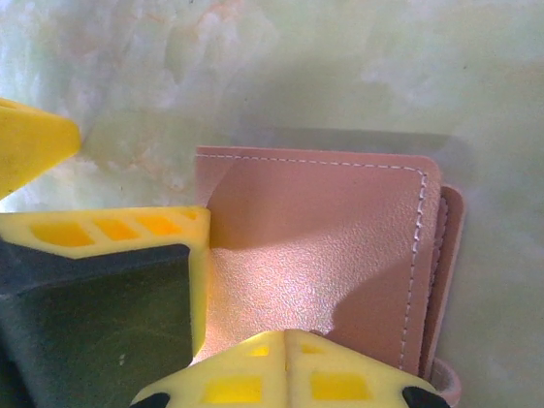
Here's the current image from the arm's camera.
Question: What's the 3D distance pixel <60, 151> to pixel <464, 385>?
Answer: Approx. 0.17 meters

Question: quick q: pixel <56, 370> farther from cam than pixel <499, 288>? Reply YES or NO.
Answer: NO

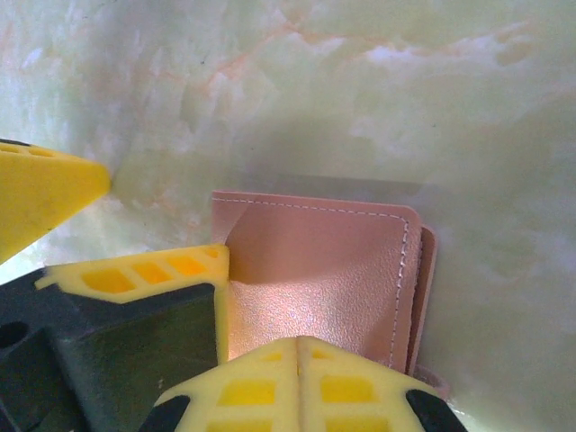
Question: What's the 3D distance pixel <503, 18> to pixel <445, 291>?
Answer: Approx. 0.07 meters

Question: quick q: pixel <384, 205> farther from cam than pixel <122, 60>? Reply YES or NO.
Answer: NO

